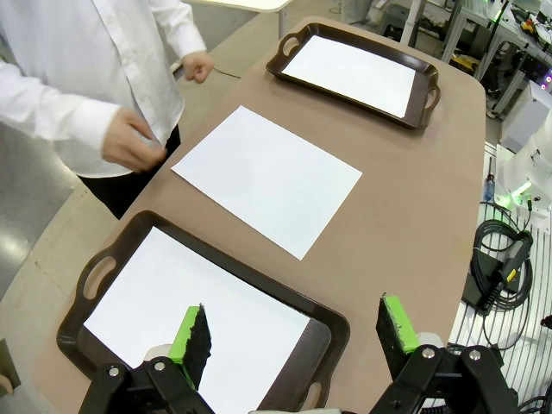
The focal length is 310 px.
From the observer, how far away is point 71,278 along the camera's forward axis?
4.108 ft

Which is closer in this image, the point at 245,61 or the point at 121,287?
the point at 121,287

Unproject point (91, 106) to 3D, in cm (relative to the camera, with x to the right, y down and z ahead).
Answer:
(-27.8, -15.9, 39.6)

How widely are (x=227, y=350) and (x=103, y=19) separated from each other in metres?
0.580

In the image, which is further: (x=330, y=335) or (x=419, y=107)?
(x=419, y=107)

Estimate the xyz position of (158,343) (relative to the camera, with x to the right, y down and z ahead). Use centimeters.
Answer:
(-17.5, 19.7, 41.3)

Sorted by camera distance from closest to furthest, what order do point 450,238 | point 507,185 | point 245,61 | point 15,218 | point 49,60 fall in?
point 49,60 < point 450,238 < point 507,185 < point 15,218 < point 245,61

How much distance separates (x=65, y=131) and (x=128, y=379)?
45.3 cm

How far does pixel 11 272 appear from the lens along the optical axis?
1.227 meters

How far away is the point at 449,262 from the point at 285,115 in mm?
437

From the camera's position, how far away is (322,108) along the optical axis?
2.134ft

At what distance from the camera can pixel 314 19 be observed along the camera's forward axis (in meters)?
0.845

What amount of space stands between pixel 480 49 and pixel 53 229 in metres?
3.294

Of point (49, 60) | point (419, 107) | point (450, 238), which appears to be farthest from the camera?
point (419, 107)

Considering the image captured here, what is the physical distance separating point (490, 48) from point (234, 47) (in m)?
1.819

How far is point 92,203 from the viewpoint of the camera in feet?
4.720

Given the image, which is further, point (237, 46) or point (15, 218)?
point (237, 46)

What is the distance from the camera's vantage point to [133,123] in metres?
0.427

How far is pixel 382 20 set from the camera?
211.6 cm

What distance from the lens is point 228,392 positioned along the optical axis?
386 mm

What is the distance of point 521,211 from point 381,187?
20.89 inches

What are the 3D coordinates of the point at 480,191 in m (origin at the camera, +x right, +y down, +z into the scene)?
(0.440, -0.042, 0.570)

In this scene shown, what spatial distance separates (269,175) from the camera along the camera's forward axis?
564mm
